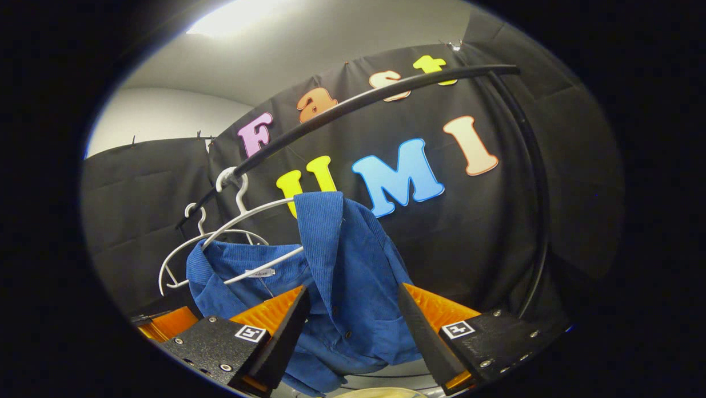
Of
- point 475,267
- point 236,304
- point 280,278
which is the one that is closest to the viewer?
point 236,304

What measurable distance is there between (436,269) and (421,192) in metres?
0.402

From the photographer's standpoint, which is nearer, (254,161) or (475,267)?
(254,161)

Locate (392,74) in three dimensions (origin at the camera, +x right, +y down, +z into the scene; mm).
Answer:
(206, -742, 734)

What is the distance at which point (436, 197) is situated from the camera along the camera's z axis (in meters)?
0.717

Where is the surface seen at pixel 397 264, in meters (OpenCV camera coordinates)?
(0.081, 0.134, 0.307)

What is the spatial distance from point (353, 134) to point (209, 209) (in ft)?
3.619

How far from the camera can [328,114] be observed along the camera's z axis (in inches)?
7.06

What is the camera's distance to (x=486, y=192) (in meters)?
0.639

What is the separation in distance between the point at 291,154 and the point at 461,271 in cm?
107.5

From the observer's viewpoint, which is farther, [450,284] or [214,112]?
[214,112]

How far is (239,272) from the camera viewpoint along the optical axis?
0.252 meters

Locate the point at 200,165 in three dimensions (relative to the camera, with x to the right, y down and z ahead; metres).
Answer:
(-1.169, -0.303, 1.022)

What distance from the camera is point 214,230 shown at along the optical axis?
0.974 metres

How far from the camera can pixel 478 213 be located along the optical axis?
653mm

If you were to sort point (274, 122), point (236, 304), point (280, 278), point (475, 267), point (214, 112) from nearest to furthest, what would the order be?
point (236, 304)
point (280, 278)
point (475, 267)
point (274, 122)
point (214, 112)

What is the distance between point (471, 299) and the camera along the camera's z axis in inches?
25.48

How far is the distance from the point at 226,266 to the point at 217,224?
1.032 m

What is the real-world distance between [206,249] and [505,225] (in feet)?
3.347

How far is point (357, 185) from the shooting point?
0.821 meters

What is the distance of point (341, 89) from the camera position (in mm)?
806

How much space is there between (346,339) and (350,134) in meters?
0.873

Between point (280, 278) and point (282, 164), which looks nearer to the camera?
point (280, 278)
